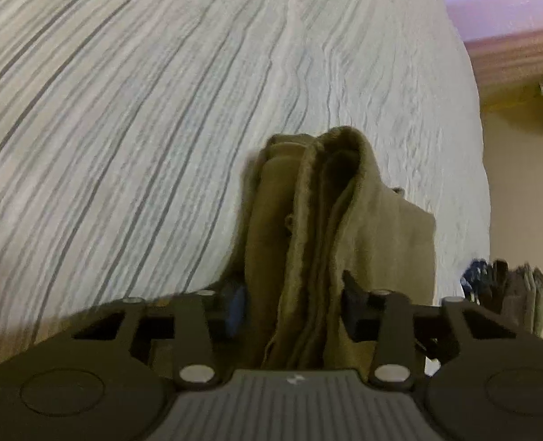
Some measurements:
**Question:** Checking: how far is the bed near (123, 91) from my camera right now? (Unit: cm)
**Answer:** 11.8 cm

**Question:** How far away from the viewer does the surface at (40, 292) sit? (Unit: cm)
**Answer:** 9.1 cm

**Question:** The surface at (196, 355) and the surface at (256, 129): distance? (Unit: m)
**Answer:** 0.134 m

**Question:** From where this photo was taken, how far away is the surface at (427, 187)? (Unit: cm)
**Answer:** 43.6 cm

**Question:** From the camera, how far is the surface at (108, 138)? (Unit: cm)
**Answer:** 11.4 cm

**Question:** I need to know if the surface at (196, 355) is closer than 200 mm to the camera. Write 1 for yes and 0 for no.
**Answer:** 1

